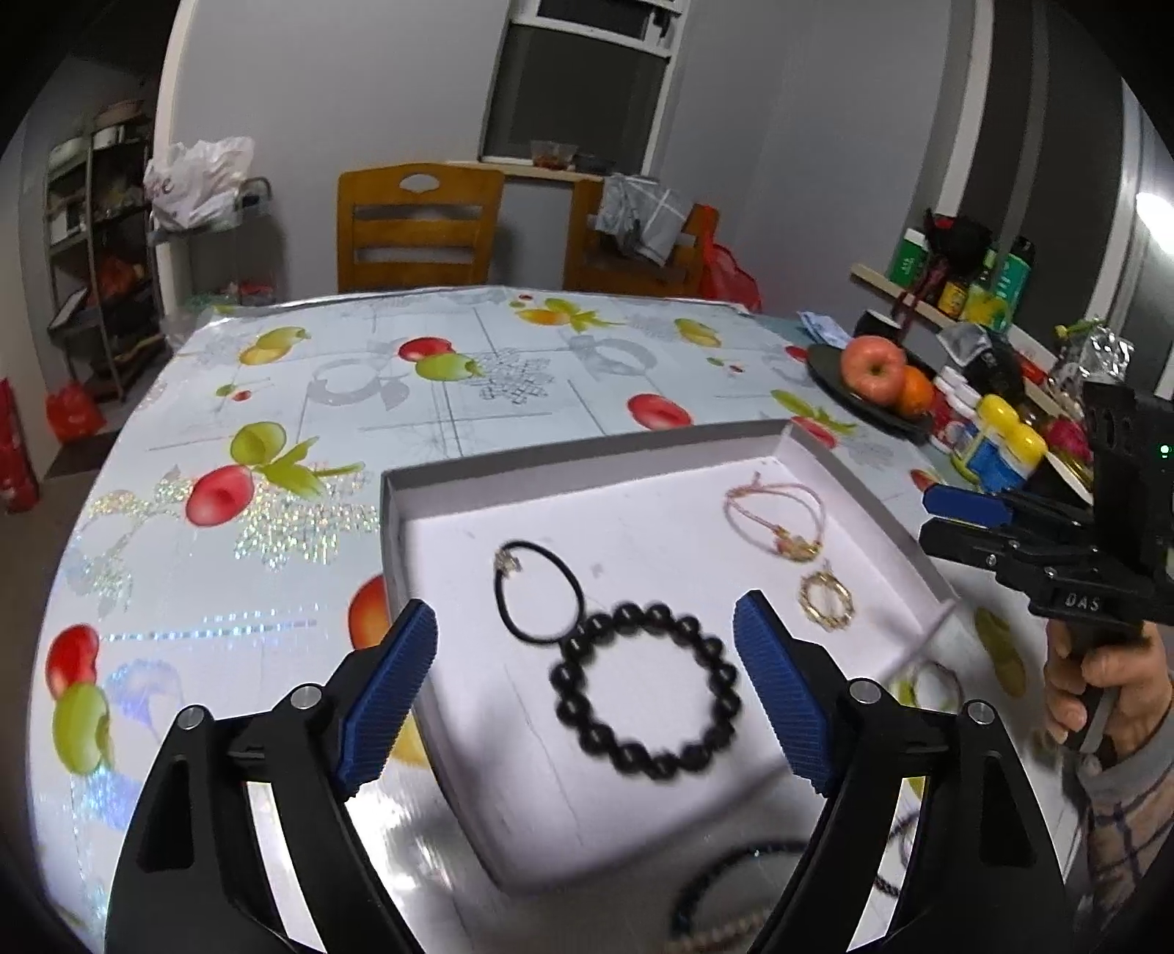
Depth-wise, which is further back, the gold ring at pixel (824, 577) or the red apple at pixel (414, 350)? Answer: The red apple
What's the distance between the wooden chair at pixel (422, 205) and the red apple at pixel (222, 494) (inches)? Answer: About 40.0 inches
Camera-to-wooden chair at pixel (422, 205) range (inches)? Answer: About 36.2 inches
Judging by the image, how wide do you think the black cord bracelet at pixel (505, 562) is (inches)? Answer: About 1.7 inches
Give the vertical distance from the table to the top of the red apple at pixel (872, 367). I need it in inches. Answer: About 3.6 inches
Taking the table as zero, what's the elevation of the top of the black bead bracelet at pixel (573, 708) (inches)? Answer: About 0.6 inches
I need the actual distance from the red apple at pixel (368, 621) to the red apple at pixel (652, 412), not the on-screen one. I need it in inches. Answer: About 10.8 inches
